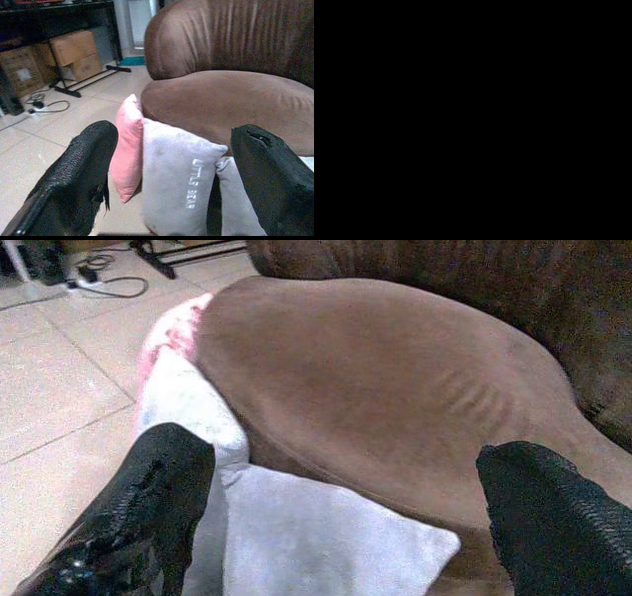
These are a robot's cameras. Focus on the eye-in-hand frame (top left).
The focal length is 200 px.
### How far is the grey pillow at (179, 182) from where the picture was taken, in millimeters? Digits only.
528

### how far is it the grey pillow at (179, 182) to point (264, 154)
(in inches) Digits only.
18.9

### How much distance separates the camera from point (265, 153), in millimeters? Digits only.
73

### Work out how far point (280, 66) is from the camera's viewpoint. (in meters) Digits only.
0.851

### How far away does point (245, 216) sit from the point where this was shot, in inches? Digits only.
19.1

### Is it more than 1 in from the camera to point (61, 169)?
yes

